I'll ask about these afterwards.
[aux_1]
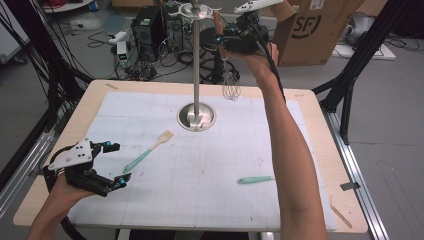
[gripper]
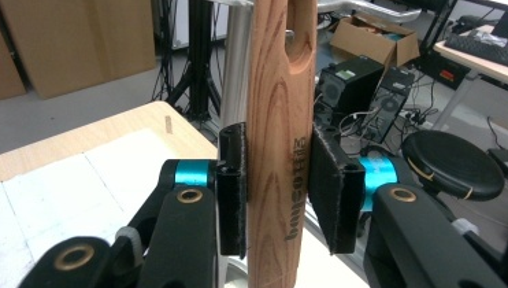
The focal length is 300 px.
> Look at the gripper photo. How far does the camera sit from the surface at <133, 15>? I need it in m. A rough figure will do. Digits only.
1.7
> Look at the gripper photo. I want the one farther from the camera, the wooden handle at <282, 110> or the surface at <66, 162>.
surface at <66, 162>
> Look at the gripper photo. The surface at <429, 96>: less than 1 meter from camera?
No
